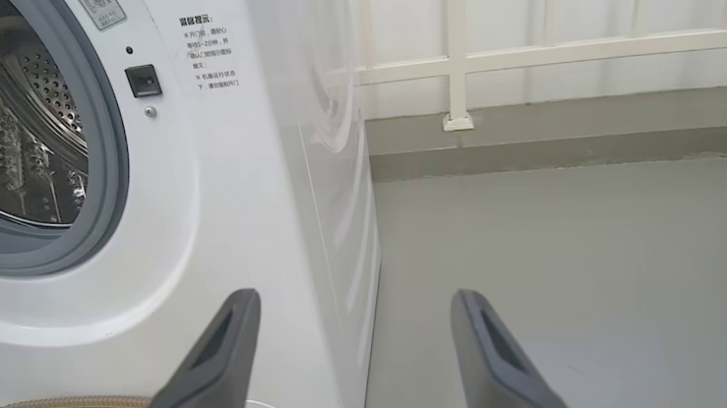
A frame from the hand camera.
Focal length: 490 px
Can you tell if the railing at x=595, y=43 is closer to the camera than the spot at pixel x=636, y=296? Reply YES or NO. NO.
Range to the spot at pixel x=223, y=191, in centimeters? Approximately 35.6 cm.
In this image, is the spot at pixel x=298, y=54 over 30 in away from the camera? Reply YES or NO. NO.
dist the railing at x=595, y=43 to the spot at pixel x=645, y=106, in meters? Approximately 0.203 m.
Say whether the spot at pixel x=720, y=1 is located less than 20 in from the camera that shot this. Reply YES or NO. NO.
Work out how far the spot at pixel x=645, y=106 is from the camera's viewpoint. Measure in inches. Approximately 43.7 in.
